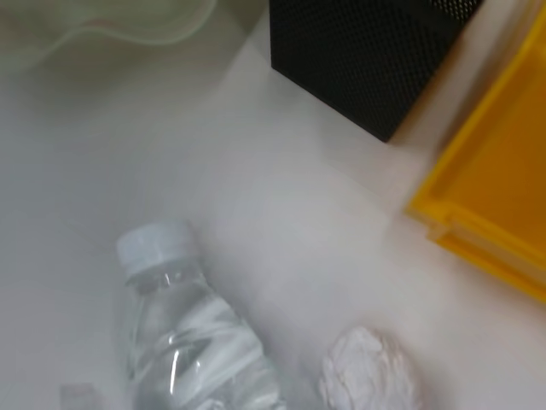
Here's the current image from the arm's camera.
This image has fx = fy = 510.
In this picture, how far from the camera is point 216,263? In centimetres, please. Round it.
25 centimetres
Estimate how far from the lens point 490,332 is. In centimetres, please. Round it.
24 centimetres
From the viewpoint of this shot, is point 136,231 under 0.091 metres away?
nope
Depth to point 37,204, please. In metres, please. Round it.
0.25 metres
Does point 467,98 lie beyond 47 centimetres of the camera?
nope
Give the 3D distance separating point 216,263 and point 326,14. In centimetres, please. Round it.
12 centimetres
